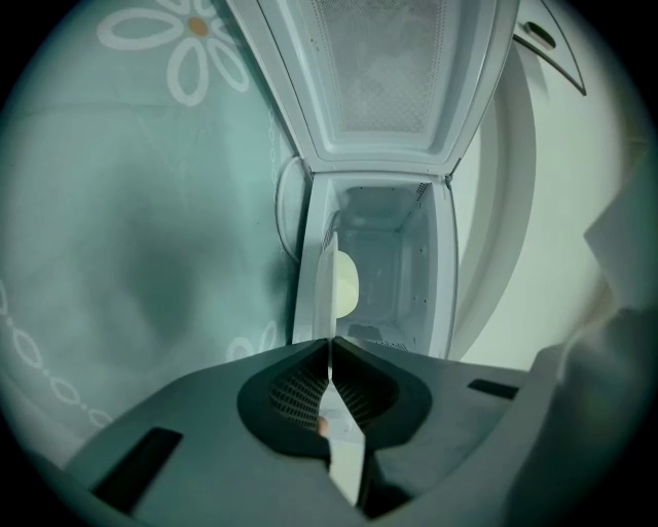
depth to the spot at pixel 287,175: 20.4cm
depth to the spot at pixel 241,348: 14.4cm
depth to the spot at pixel 285,135: 18.2cm
depth to the spot at pixel 305,216: 28.5cm
depth to the spot at pixel 283,230: 21.1cm
depth to the spot at pixel 345,210: 39.4cm
